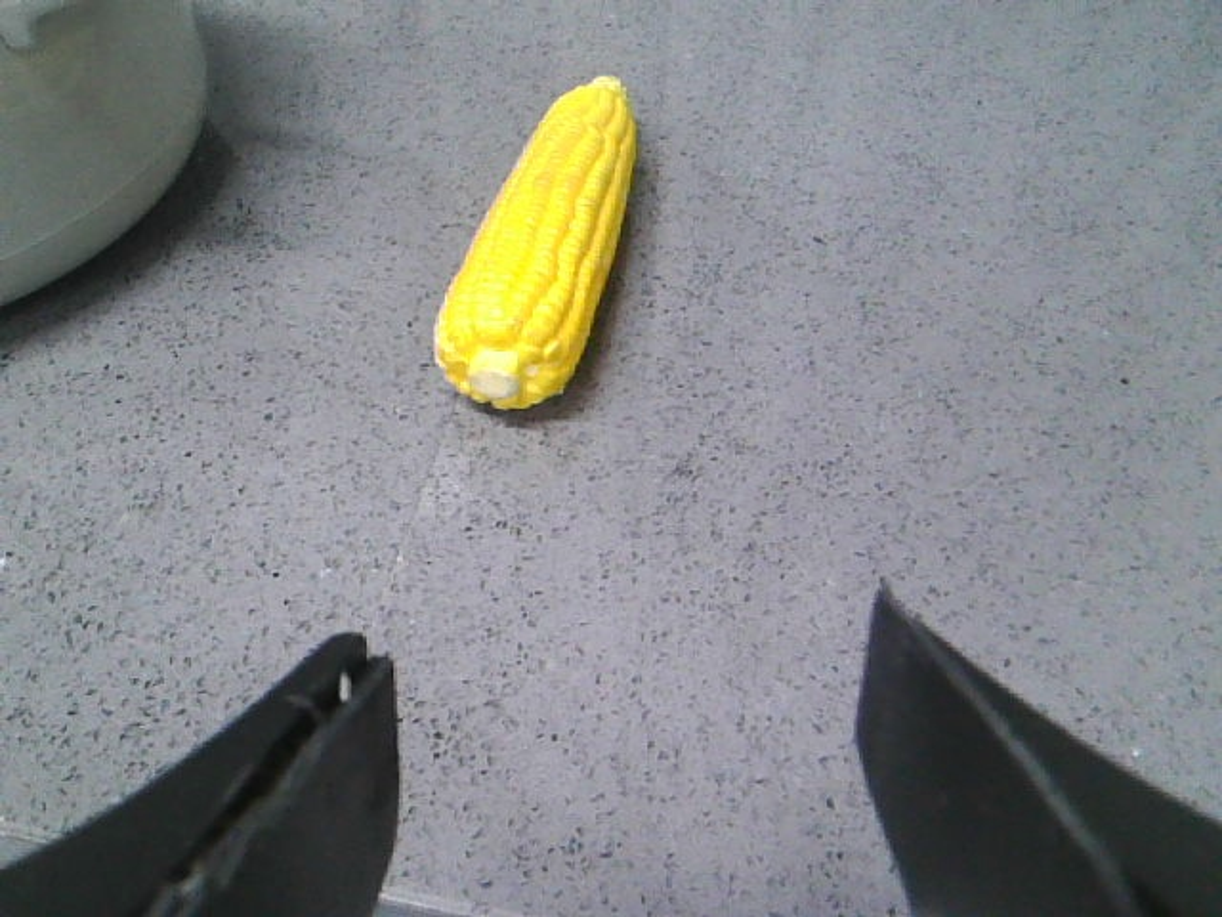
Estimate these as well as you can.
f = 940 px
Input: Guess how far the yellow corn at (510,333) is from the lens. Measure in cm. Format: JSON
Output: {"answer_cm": 30.0}
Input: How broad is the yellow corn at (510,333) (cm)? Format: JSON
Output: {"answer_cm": 4.7}
